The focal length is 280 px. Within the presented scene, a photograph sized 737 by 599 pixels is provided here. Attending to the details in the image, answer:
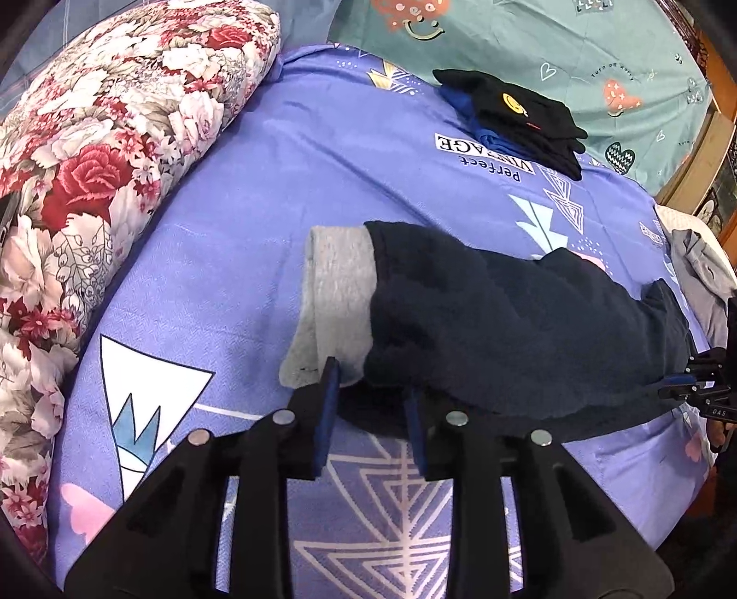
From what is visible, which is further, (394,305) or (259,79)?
(259,79)

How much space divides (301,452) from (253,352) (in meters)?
0.112

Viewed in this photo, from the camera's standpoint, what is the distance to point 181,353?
0.150 m

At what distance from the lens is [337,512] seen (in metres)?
0.114

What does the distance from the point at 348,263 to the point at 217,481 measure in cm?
12.1

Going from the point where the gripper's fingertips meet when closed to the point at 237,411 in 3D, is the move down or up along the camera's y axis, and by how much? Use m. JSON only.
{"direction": "down", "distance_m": 0.033}

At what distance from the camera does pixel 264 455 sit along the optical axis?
6.2cm

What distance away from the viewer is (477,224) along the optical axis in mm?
278

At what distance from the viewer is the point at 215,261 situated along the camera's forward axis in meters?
0.192

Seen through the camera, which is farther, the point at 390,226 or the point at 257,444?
the point at 390,226

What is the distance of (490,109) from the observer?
313 millimetres

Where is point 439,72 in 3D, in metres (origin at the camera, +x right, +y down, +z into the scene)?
(0.138, -0.426, 0.414)

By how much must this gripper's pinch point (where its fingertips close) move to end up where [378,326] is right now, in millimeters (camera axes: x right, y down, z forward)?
(5, -19, 6)

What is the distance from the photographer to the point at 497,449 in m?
0.062

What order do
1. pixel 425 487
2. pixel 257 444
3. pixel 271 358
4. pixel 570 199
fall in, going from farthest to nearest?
1. pixel 570 199
2. pixel 271 358
3. pixel 425 487
4. pixel 257 444

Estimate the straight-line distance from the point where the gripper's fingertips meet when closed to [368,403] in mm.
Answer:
24

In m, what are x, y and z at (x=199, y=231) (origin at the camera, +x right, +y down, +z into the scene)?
(-0.140, -0.051, 0.202)

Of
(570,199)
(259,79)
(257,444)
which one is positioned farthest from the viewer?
(570,199)

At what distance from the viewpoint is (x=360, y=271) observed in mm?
151

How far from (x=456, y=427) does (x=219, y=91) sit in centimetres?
35.5

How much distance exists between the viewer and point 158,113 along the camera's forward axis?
156mm

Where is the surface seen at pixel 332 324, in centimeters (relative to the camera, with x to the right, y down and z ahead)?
(-1.7, 1.6, 13.8)

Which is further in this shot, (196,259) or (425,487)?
(196,259)

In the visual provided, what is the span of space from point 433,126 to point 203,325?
15.17 inches

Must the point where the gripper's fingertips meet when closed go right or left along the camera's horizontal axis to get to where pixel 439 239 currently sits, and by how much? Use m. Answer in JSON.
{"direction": "right", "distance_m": 0.043}

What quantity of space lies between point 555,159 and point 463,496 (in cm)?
52.3

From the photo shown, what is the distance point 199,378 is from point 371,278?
4.76 inches
